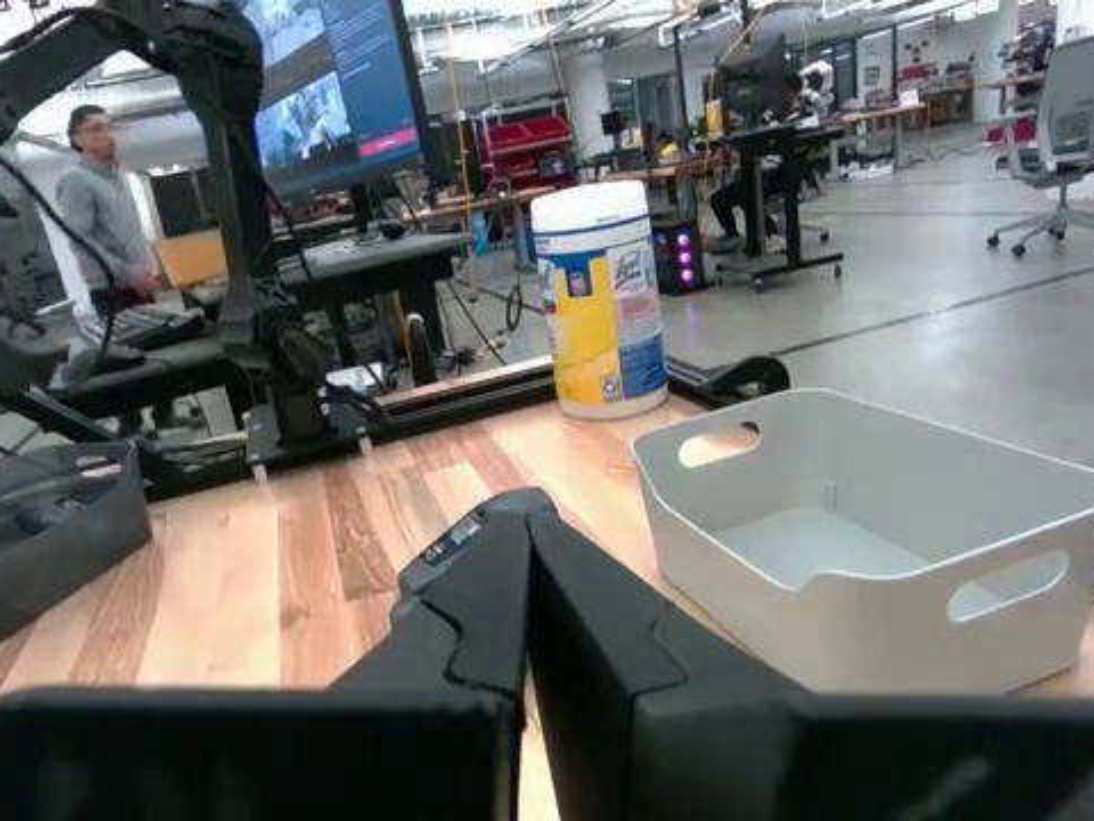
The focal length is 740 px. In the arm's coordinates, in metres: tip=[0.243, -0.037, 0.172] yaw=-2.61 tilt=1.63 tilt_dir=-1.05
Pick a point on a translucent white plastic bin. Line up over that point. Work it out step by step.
Translucent white plastic bin: pixel (880, 543)
Going straight down, the gripper lands: below the picture
Error right in the picture ~ 0.205 m
Error up in the picture ~ 0.284 m
Picture right, in the arm's axes = (cos(yaw), sin(yaw)) = (cos(-2.61), sin(-2.61)) = (-0.862, -0.507)
Picture up, in the arm's axes = (-sin(yaw), cos(yaw)) = (0.507, -0.862)
Move = error right * picture right + error up * picture up = 0.205 * (-0.862, -0.507) + 0.284 * (0.507, -0.862) = (-0.033, -0.349) m
New position = tip + move = (0.243, -0.037) + (-0.033, -0.349) = (0.210, -0.386) m
Distance to move = sqrt((-0.033)**2 + (-0.349)**2) = 0.351 m
Lined up before moving (within 0.02 m)? 0.351 >= 0.02, so no
